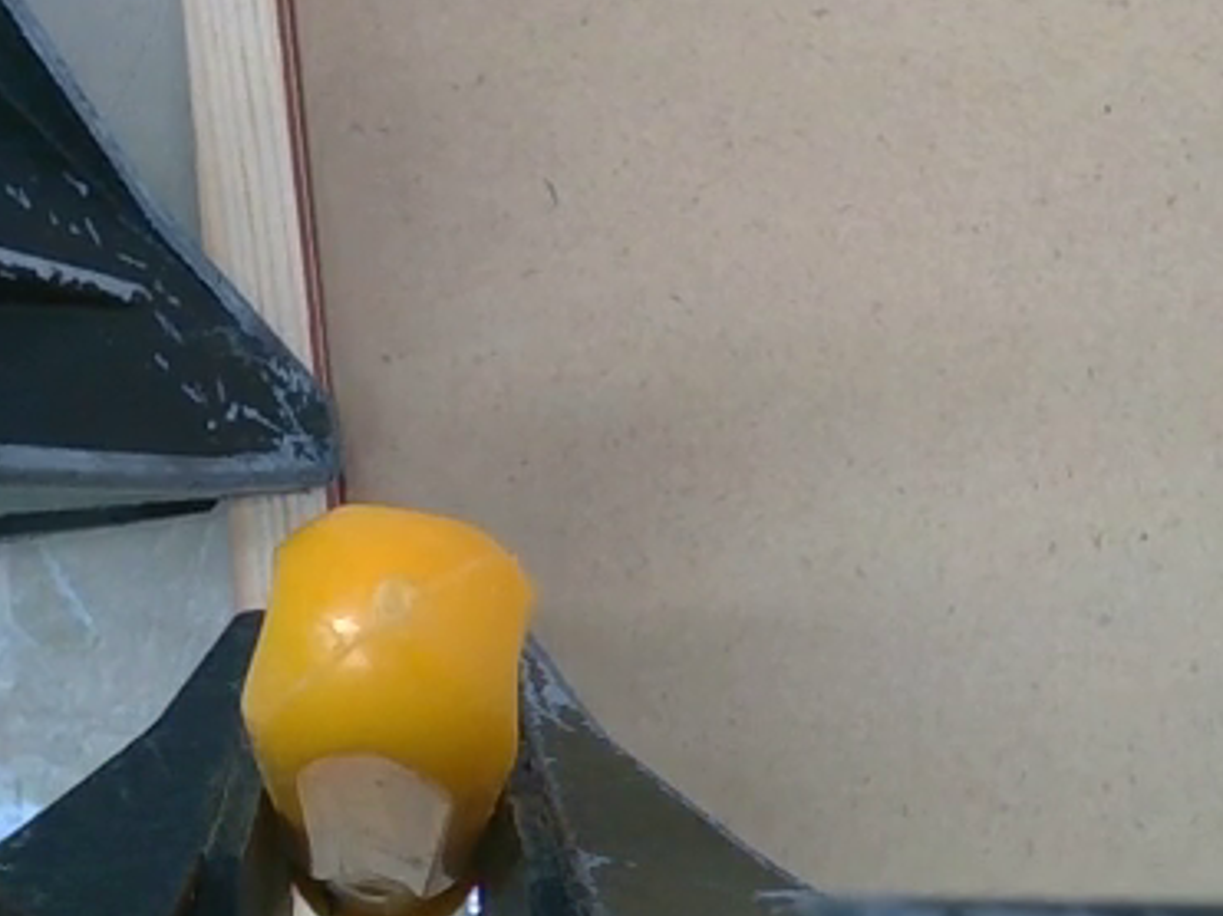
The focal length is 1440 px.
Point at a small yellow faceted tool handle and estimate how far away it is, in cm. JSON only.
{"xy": [380, 700], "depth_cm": 8.9}
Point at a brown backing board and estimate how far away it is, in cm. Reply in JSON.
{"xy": [1040, 67], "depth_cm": 20.2}
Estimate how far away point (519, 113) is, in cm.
21.6
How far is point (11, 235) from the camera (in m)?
0.156
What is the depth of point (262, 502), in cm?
21.3
